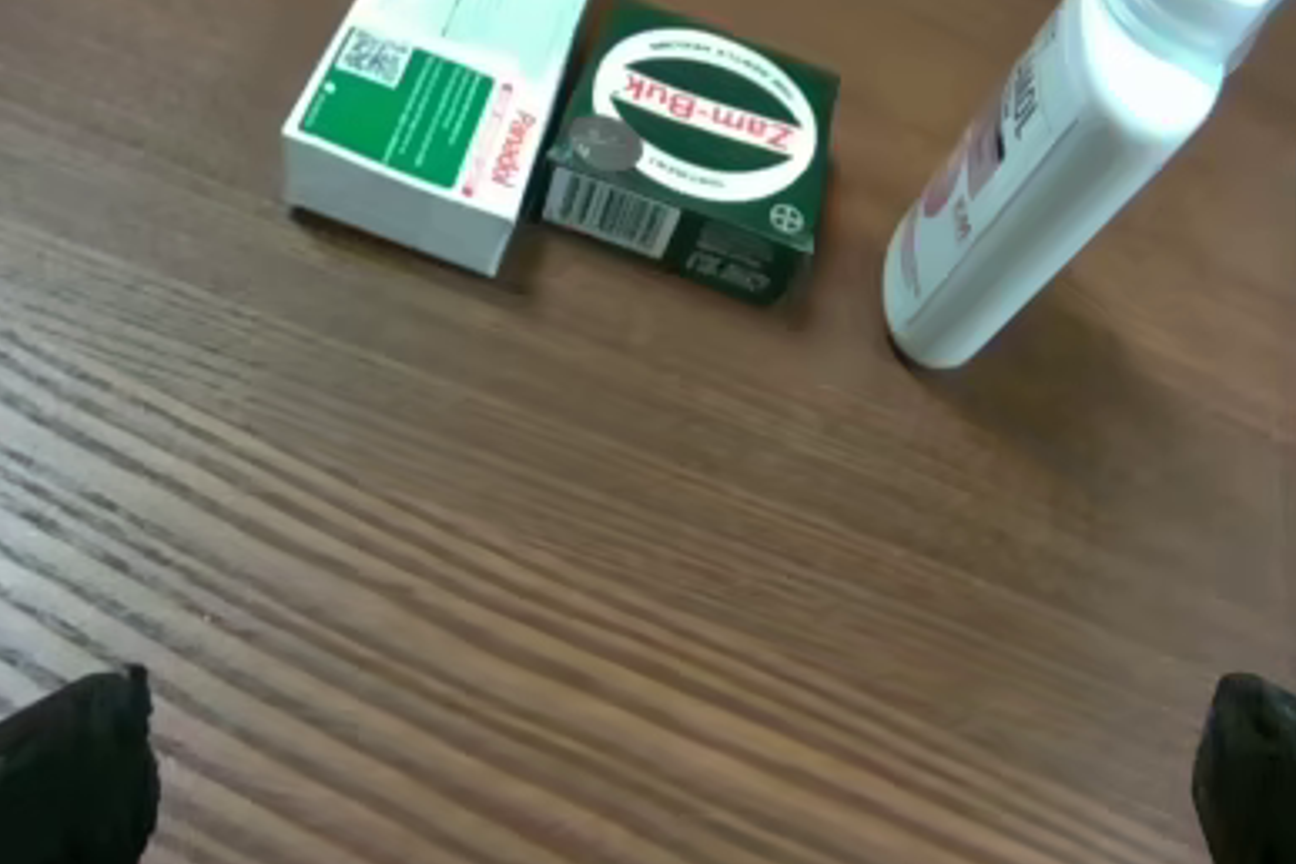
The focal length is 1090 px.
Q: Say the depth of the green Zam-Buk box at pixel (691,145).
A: roughly 25.7 centimetres
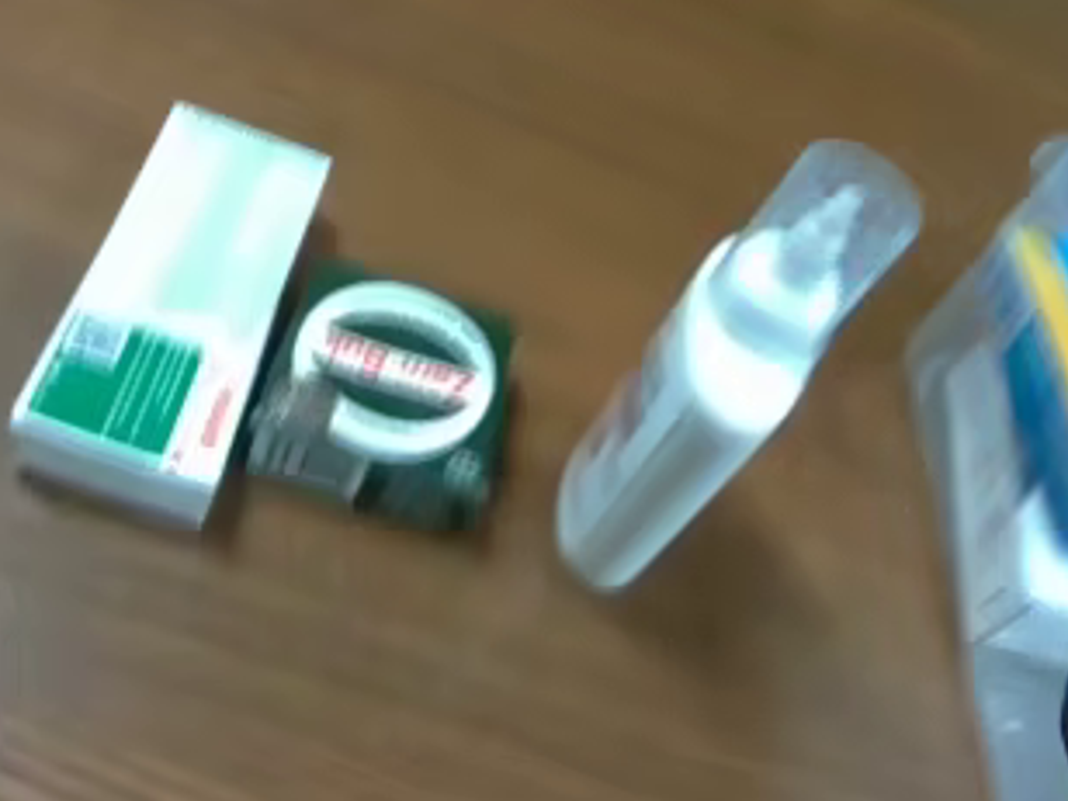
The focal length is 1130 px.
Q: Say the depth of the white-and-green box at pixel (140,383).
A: roughly 27.9 centimetres
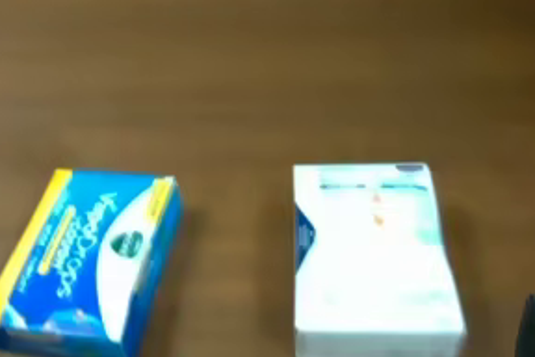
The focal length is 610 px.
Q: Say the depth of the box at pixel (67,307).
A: roughly 31.4 centimetres
